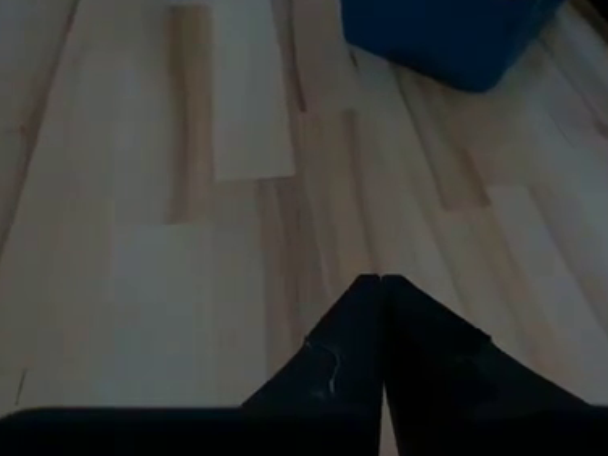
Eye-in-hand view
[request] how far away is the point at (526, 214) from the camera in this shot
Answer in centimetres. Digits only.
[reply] 25.6
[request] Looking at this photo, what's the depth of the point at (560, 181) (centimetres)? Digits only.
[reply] 27.0
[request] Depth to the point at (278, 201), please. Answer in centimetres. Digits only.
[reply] 25.9
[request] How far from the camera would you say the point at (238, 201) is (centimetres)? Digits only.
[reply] 25.8
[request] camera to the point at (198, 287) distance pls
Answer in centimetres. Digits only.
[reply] 22.7
